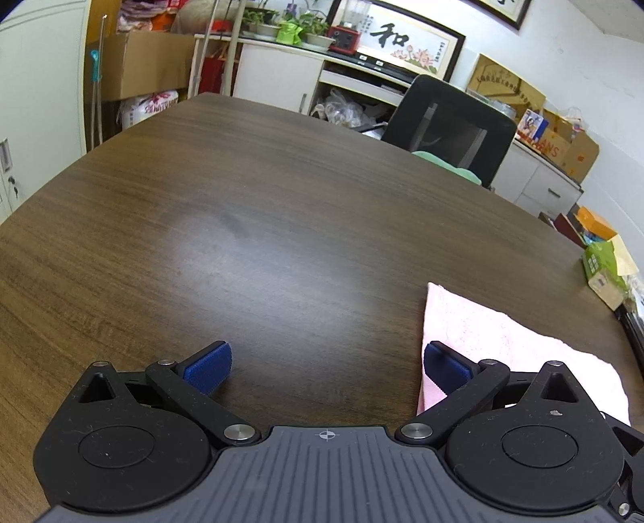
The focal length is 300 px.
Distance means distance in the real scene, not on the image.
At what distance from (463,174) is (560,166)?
3.408 ft

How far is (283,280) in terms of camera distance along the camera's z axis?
0.207 metres

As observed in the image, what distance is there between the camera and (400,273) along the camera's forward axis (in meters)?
0.250

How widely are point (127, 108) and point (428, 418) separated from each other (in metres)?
1.588

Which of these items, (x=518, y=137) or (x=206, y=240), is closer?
(x=206, y=240)

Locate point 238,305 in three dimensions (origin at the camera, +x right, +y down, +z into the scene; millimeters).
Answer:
(-56, 21, 181)

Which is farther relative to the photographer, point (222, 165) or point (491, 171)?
point (491, 171)

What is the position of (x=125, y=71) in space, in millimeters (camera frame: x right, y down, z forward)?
(-856, -846, 826)

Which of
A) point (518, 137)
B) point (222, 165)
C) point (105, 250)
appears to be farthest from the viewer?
point (518, 137)

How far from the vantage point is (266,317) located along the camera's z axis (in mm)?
182

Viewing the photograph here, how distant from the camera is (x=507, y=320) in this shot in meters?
0.242

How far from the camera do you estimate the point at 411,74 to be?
4.972 feet

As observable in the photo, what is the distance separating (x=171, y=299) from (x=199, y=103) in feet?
1.319

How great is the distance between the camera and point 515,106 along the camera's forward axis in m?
1.509

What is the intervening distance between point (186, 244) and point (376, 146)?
37.1 centimetres

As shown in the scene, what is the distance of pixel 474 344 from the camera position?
210 millimetres

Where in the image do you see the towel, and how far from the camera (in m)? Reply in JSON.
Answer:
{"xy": [502, 342], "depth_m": 0.221}

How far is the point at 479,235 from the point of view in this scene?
0.356 m
